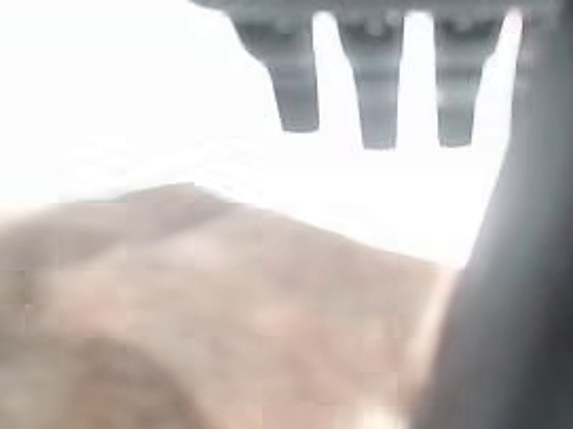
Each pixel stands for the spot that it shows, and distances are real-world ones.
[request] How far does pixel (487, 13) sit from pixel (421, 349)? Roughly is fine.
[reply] 8 cm
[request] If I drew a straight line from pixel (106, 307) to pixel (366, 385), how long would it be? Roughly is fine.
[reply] 5 cm
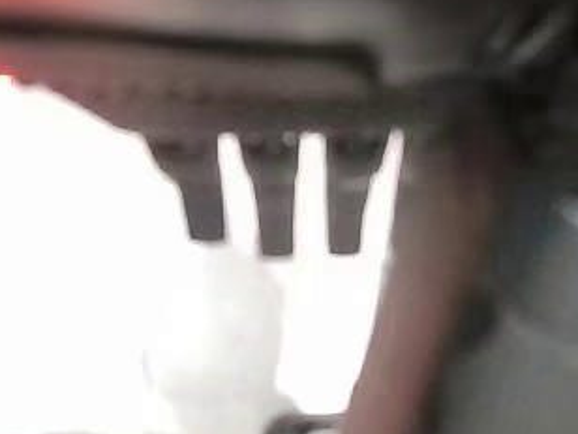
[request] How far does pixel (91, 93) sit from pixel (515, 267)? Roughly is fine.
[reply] 5 cm
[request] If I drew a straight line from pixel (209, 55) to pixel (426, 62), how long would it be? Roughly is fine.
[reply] 2 cm
